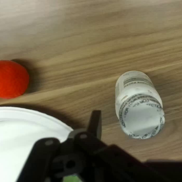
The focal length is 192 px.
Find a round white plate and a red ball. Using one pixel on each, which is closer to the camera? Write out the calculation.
Round white plate: pixel (14, 126), depth: about 25.6 cm
Red ball: pixel (5, 79), depth: about 19.6 cm
Depths: 19.6 < 25.6
Closer to the camera: red ball
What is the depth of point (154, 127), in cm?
16.9
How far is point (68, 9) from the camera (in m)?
0.21
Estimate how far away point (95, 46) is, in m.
0.23
